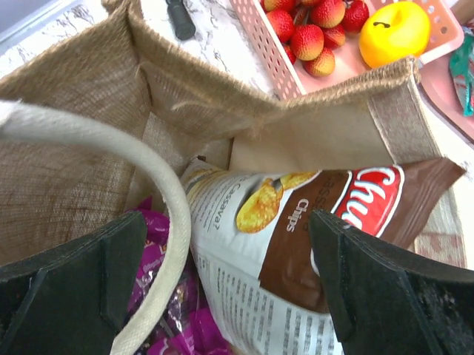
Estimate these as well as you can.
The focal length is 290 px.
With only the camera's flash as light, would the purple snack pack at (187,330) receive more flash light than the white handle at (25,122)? no
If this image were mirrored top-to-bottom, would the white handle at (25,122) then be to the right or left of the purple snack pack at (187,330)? left
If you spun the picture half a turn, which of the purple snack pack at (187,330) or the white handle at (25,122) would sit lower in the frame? the white handle
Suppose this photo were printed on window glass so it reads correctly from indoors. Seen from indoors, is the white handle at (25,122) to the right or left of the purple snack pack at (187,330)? left
